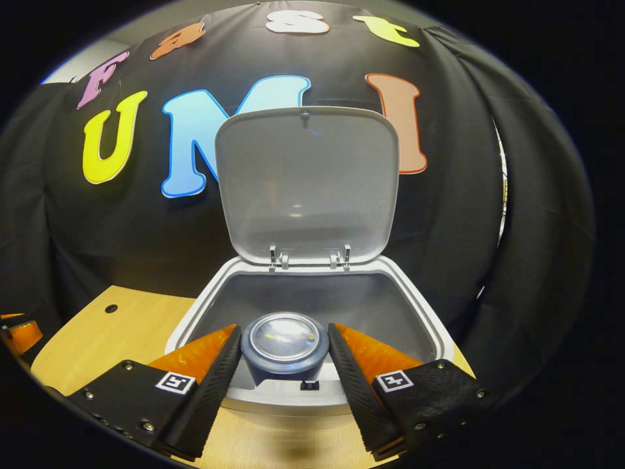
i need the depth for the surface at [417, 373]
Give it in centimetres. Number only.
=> 6.4
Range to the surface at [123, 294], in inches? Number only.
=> 18.6
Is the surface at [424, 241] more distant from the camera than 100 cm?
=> no
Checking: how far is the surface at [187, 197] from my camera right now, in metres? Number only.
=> 0.403
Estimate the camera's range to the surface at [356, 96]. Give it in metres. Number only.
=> 0.369
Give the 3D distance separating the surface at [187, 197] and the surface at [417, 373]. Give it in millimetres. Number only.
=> 502
